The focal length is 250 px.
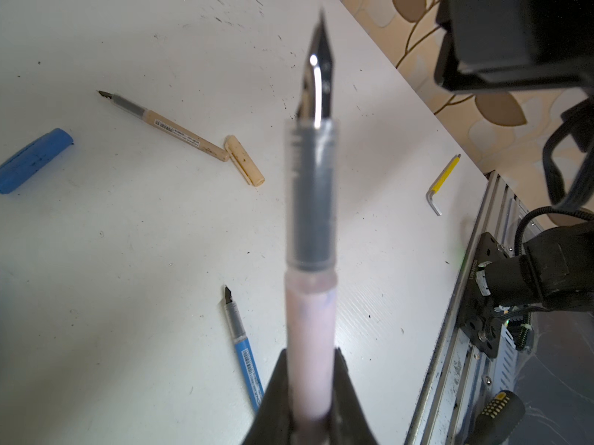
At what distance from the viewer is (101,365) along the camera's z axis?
17.6 cm

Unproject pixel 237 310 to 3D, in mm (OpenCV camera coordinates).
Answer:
(-51, 71, 218)

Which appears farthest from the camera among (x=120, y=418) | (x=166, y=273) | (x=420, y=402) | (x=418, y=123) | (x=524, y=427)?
(x=418, y=123)

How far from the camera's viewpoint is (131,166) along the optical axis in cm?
23.0

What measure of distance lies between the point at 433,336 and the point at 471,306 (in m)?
0.08

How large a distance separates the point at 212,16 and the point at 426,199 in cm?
40.0

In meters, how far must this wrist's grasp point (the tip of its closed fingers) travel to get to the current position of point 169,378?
0.15

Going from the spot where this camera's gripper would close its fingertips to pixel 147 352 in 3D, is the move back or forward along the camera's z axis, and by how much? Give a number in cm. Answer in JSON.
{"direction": "forward", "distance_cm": 9.4}

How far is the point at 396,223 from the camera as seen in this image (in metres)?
0.35

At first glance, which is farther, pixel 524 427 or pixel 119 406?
pixel 524 427

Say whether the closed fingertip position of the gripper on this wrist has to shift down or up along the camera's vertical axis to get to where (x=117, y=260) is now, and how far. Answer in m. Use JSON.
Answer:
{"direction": "up", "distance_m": 0.023}

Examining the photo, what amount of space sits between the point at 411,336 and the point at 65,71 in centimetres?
43.4

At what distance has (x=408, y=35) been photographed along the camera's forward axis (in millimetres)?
530

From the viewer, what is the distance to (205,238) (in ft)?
0.77

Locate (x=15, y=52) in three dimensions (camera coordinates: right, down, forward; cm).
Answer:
(-24.1, -13.7, 22.6)

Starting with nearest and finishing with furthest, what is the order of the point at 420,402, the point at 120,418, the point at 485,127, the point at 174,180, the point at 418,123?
the point at 120,418, the point at 174,180, the point at 420,402, the point at 418,123, the point at 485,127

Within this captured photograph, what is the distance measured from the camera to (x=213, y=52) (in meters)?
0.32

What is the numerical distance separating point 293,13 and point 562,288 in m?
0.54

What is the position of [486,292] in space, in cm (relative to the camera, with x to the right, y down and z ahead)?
(27.8, 9.5, 34.8)

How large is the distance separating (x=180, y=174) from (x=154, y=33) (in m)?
0.17

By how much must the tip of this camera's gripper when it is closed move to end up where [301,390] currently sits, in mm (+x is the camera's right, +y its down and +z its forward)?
(-3, -9, -29)

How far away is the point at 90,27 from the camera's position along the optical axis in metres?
0.26

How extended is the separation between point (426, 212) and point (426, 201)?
0.066 ft

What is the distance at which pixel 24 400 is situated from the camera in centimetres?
15.8

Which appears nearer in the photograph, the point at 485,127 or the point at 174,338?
the point at 174,338

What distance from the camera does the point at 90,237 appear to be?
19.9 cm

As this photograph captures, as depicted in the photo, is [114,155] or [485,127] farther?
[485,127]
